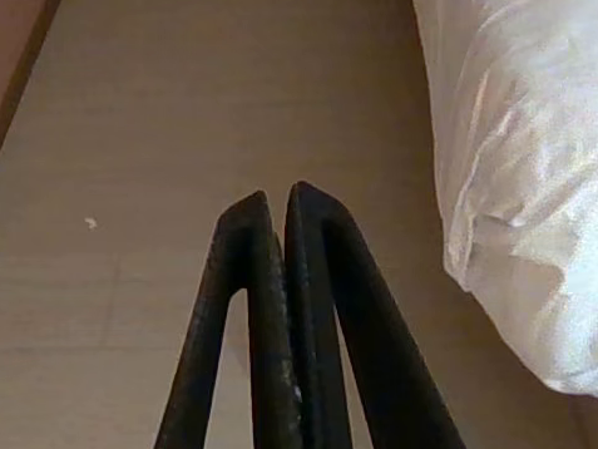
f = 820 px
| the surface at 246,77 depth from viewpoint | 57.9 inches |
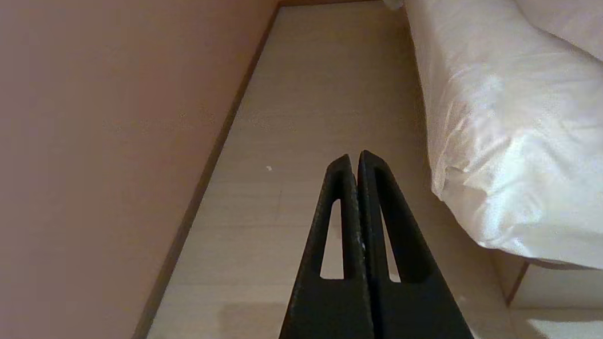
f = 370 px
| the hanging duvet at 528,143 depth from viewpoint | 19.5 inches |
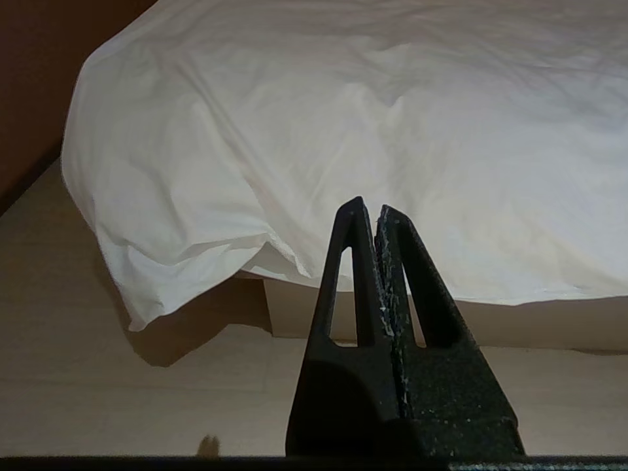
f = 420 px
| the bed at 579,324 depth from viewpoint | 31.2 inches |
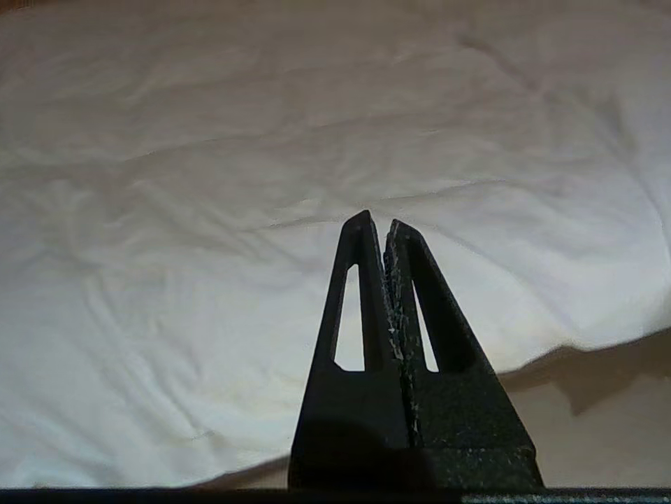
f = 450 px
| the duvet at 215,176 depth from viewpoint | 27.0 inches |
